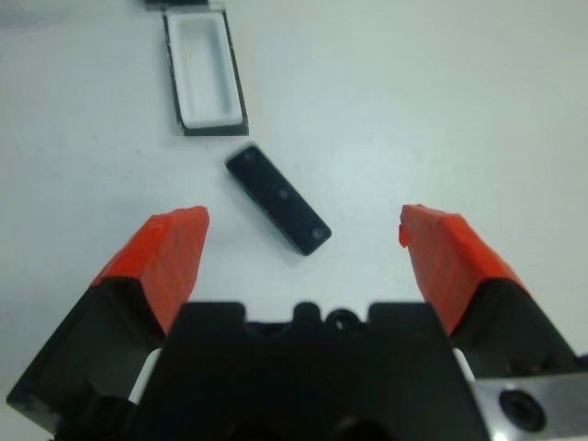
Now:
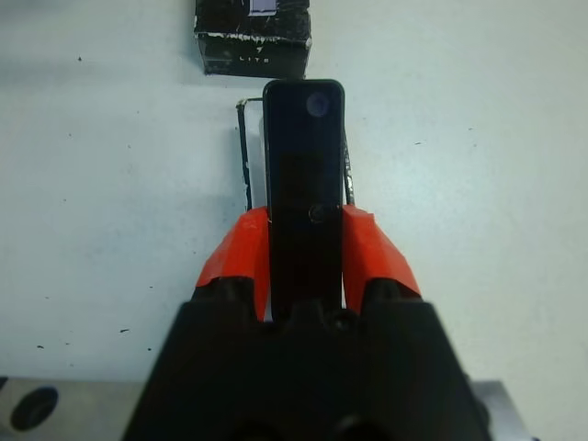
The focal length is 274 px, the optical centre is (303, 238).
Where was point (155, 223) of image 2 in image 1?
[111, 77]
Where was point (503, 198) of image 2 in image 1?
[354, 57]
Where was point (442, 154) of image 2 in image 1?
[307, 30]
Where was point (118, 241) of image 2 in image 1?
[88, 87]
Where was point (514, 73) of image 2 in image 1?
out of view
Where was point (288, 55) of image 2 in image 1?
out of view
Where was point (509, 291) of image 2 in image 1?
[360, 116]
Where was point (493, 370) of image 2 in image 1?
[350, 165]
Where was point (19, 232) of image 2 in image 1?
[27, 86]
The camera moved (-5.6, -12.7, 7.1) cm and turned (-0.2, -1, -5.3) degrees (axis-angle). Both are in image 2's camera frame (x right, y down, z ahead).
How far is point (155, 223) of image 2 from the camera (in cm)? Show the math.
Match in image 1: (111, 77)
Lens distortion: small
Corrected for the turn = (111, 77) rotated by (0.2, 1, 5.3) degrees = (133, 61)
Disparity in y = 61 - 223 = -162 px
Pixels from centre = 61 - 238 = -177 px
Depth = (focal length * move down - pixels from centre * move ahead) / disparity = (274 * (-12.7) - (-177) * 7.1) / (-162) = (-3479.8 - (-1256.7)) / (-162) = -2223.1 / (-162) = 13.7 cm
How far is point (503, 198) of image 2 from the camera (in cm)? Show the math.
Match in image 1: (354, 57)
Lens distortion: small
Corrected for the turn = (354, 57) rotated by (0.2, 1, 5.3) degrees = (376, 61)
Disparity in y = 61 - 198 = -137 px
Pixels from centre = 61 - 238 = -177 px
Depth = (focal length * move down - pixels from centre * move ahead) / disparity = (274 * (-12.7) - (-177) * 7.1) / (-137) = (-3479.8 - (-1256.7)) / (-137) = -2223.1 / (-137) = 16.2 cm
